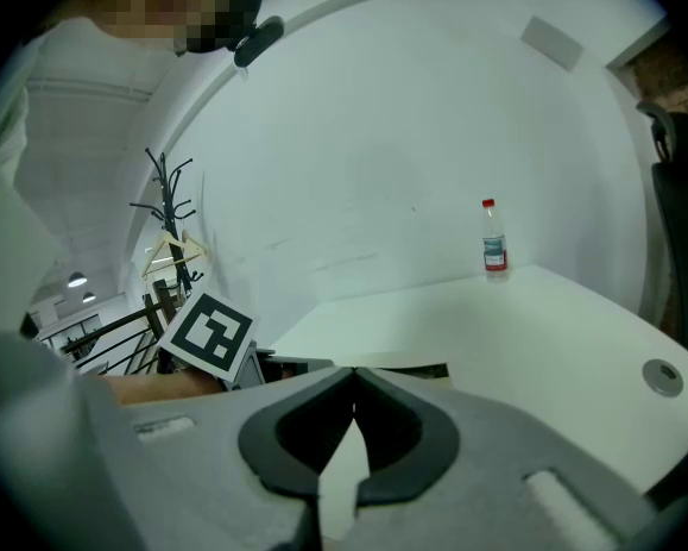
farther item, pixel [305, 183] vs pixel [258, 377] - Pixel [305, 183]
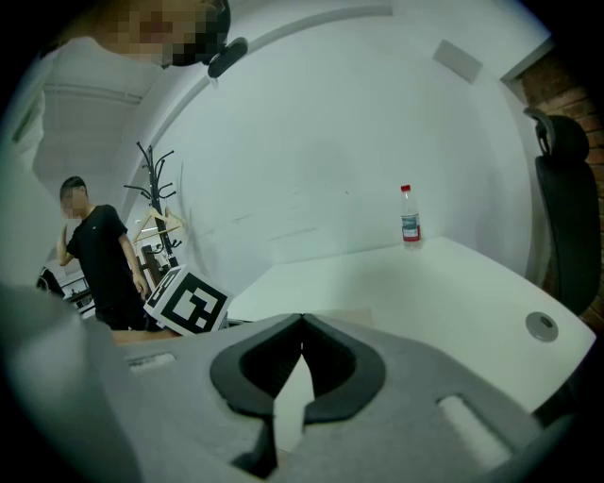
farther item, pixel [280, 299] vs pixel [387, 323] - Pixel [280, 299]
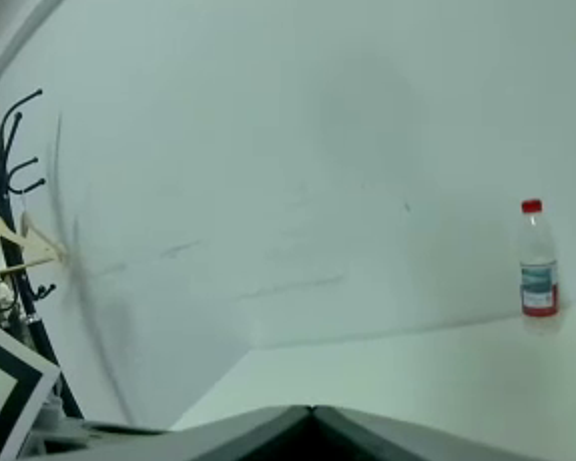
farther item, pixel [564, 359] vs the bottle at pixel [538, 265] - The bottle at pixel [538, 265]
